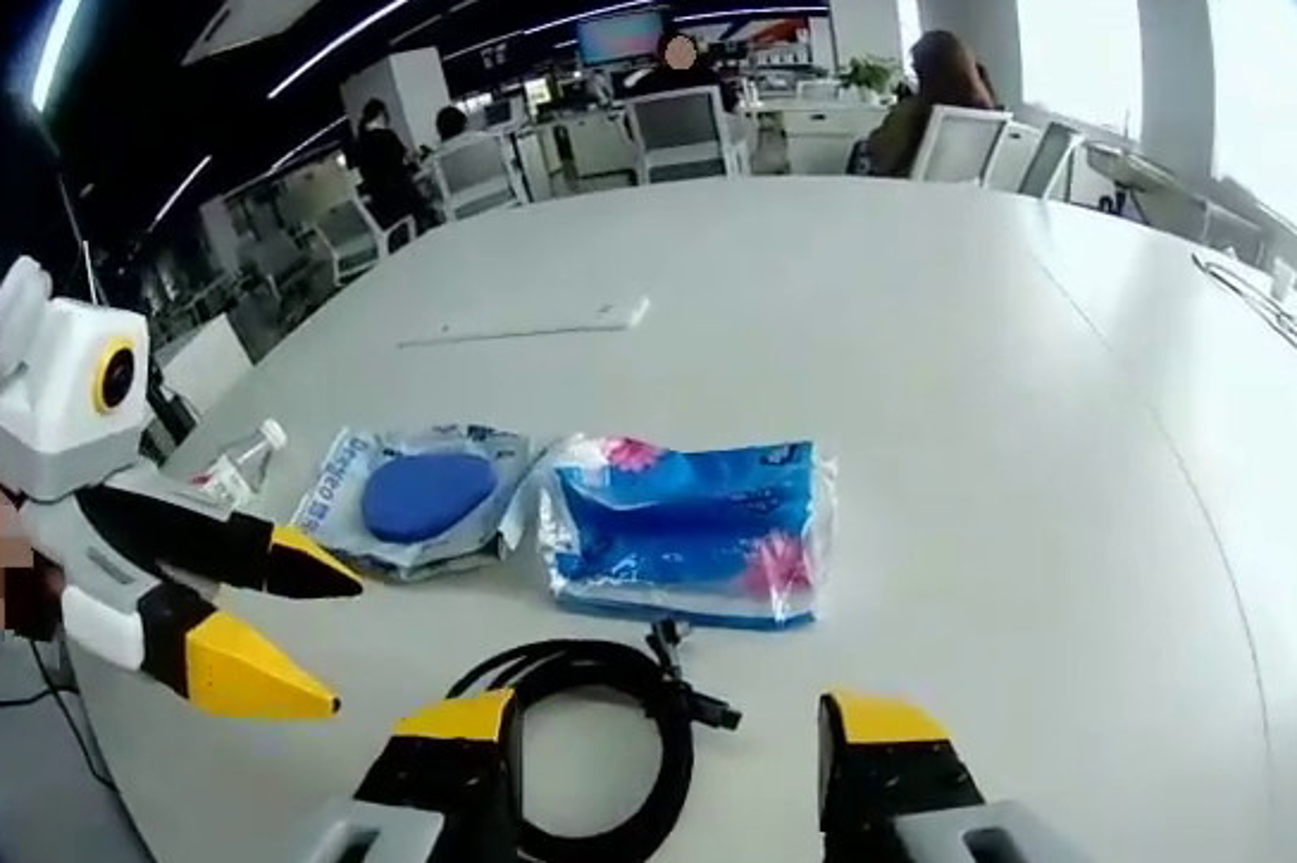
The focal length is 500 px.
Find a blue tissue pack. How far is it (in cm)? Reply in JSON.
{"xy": [704, 537], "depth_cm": 23.9}
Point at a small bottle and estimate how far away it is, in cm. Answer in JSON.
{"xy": [237, 475], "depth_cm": 34.2}
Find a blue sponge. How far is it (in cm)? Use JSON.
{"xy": [418, 494], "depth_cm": 31.0}
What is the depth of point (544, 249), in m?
0.682
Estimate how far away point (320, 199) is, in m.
3.650
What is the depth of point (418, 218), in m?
2.777
